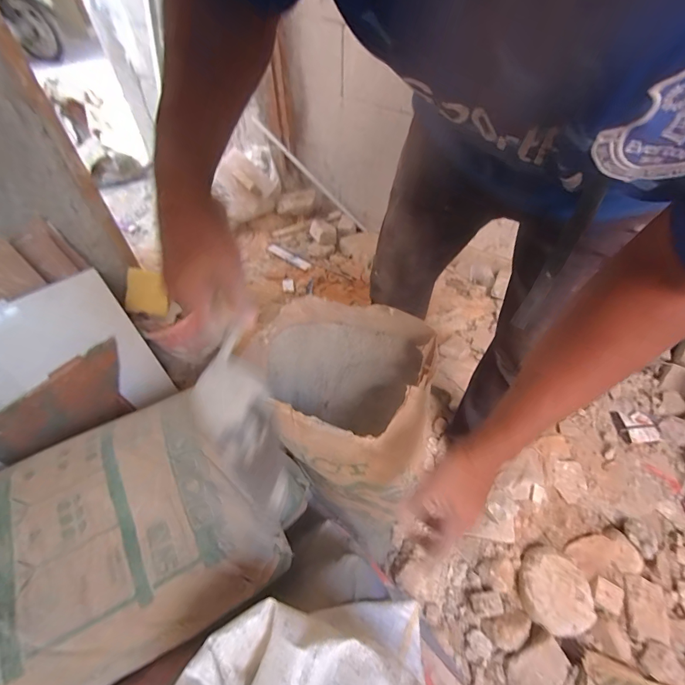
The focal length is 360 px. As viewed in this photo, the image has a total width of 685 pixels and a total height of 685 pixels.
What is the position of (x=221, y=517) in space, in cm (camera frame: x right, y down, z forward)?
(-17.4, 25.4, 51.5)

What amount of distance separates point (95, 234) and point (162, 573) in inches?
35.75

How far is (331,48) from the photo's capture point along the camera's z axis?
3.817ft

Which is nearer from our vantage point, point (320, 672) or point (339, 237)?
point (320, 672)

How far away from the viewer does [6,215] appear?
0.815 m

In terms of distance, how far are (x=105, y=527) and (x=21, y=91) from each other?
2.835ft

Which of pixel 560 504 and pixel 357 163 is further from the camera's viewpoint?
pixel 357 163

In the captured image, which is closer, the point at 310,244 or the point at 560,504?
the point at 560,504

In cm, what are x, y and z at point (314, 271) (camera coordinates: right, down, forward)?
(-11.0, -27.5, 144.3)

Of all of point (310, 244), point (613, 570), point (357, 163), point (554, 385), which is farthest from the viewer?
point (310, 244)

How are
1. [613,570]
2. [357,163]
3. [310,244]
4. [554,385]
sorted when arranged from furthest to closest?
1. [310,244]
2. [357,163]
3. [613,570]
4. [554,385]

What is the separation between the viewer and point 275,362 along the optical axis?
25.51 inches

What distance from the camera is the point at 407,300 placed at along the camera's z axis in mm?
716

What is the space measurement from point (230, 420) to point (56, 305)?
0.713 meters

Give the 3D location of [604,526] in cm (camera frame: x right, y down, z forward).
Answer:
(65.1, 45.6, 84.9)

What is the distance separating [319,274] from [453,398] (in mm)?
702

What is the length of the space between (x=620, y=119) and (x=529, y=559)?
2.929 feet

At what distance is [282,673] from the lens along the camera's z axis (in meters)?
0.342

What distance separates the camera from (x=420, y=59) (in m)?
0.269

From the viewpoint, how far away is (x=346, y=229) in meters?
1.537

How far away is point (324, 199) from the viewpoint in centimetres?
155.7

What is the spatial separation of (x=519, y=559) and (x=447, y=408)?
1.328 feet

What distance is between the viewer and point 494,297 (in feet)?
4.419
